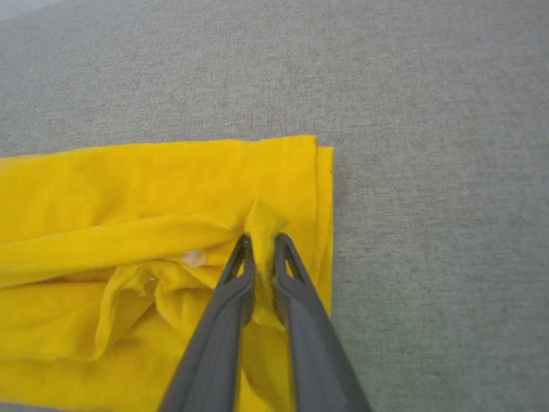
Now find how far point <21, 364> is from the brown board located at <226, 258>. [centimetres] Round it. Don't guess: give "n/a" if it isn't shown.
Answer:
n/a
How far is it from point <493, 296> over to point <345, 187> (centimetres)? Round it.
Answer:
7
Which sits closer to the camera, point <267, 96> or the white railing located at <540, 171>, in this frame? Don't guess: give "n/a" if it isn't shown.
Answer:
n/a
What's the distance to point <338, 106> from the camera position (centimetres)? Round it.
Answer:
16
Tell me the distance from the viewpoint to the garment located at <73, 189>. [centimetres] Round it. Don't guess: give "n/a" if it isn't shown.
Answer:
13
